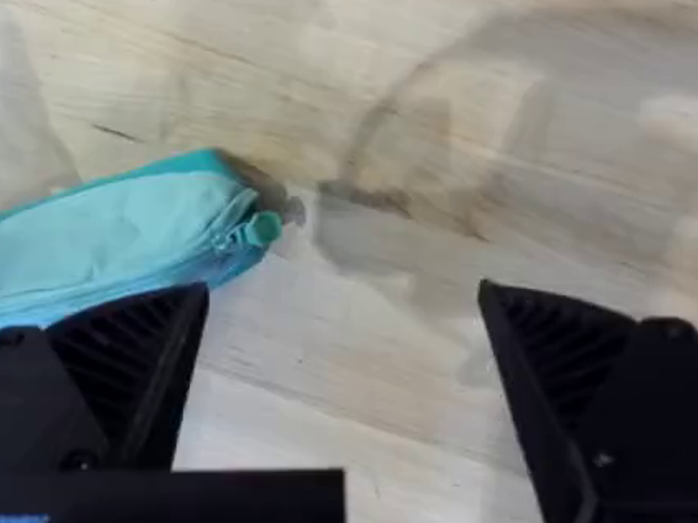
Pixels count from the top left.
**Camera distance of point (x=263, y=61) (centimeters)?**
Roughly 34.7 cm from the viewpoint.

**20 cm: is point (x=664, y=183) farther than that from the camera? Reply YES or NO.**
YES

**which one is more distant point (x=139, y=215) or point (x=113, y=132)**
Point (x=113, y=132) is more distant.

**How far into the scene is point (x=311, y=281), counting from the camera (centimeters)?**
Point (x=311, y=281) sits about 37.5 cm away.

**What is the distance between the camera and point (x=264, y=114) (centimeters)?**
About 35.4 cm from the camera.

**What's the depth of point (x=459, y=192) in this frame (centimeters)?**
34.8 cm.

